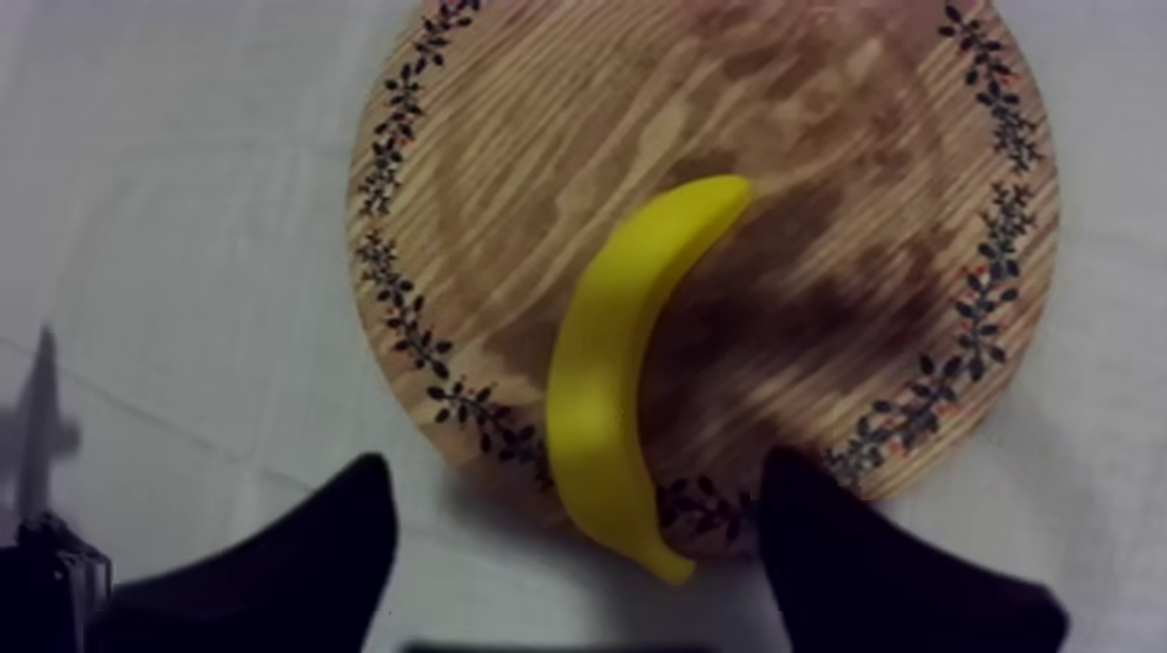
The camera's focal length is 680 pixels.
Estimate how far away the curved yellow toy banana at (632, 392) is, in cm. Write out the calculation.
True size ≈ 12.5 cm
Opposite edges: (609, 546), (664, 193)
Size in the image = √((664 - 609)² + (546 - 193)²) = 357 px
Depth = focal length × true size / size in the image = 680 × 12.5 / 357 = 23.8 cm
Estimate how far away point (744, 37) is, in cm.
26.3
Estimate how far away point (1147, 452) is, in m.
0.203
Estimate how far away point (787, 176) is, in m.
0.253
